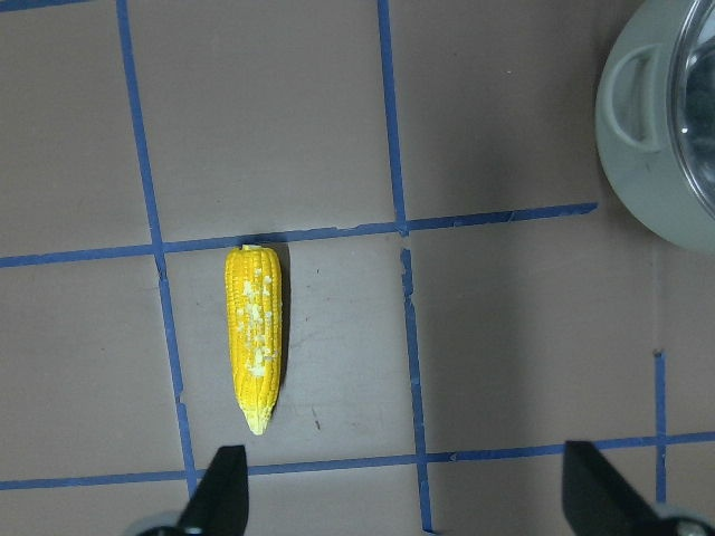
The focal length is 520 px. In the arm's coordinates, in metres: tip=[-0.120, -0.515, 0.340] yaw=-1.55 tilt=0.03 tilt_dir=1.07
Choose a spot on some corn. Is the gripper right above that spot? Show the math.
Corn: at (254, 304)
Where the gripper would land: (385, 294)
Error right in the image ≈ -0.118 m
Error up in the image ≈ 0.000 m
Image right, in the arm's axes = (cos(yaw), sin(yaw)) = (cos(-1.55), sin(-1.55)) = (0.021, -1.000)
Image up, in the arm's axes = (-sin(yaw), cos(yaw)) = (1.000, 0.021)
Move = error right × image right + error up × image up = -0.118 × (0.021, -1.000) + 0.000 × (1.000, 0.021) = (-0.002, 0.118) m
Goal = tip + move = (-0.120, -0.515) + (-0.002, 0.118) = (-0.122, -0.397) m
Distance to move = √((-0.002)² + 0.118²) = 0.118 m
Lined up (within 0.02 m)? 0.118 ≥ 0.02, so no
